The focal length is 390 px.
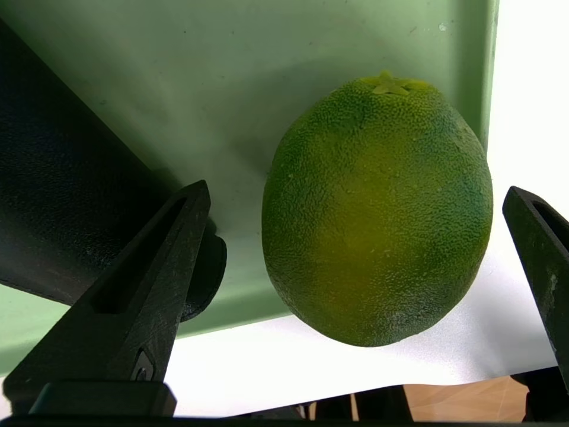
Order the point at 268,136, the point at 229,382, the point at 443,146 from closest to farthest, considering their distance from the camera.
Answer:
the point at 443,146, the point at 268,136, the point at 229,382

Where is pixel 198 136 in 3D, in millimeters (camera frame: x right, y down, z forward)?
(-28, -26, 132)

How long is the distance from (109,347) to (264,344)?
164 millimetres

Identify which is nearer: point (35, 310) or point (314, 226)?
point (314, 226)

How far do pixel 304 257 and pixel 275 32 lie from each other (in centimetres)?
6.5

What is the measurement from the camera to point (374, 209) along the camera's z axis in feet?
0.274

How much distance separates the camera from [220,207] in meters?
0.153

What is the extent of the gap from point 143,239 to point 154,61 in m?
0.055

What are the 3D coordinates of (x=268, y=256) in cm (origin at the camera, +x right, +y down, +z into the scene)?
(-0.4, 1.2, 10.4)

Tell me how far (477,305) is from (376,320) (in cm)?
13.7

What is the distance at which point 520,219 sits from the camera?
101 millimetres

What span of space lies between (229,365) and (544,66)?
0.716ft

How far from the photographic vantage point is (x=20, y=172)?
0.333ft

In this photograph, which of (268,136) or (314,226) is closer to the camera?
(314,226)

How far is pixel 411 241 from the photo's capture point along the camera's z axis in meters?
0.084

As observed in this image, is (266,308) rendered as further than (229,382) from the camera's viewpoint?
No

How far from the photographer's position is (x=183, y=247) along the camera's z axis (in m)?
0.100

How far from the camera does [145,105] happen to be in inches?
4.92

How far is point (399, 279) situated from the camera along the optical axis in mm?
89

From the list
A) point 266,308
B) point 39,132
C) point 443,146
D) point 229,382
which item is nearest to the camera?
point 443,146

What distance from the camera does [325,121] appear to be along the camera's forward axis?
82mm

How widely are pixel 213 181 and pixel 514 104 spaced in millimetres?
110

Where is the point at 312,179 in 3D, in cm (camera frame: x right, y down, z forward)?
(0.7, -0.8, 8.7)
